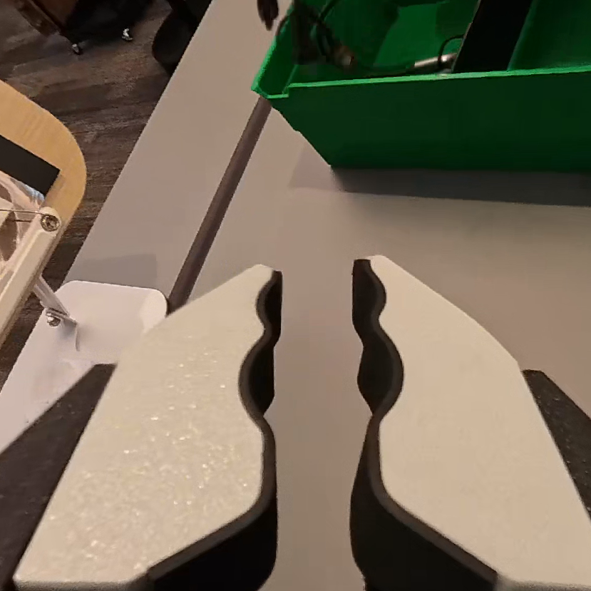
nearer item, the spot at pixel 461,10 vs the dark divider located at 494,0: the dark divider located at 494,0
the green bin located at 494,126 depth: 358 millimeters
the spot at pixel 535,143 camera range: 360 millimeters
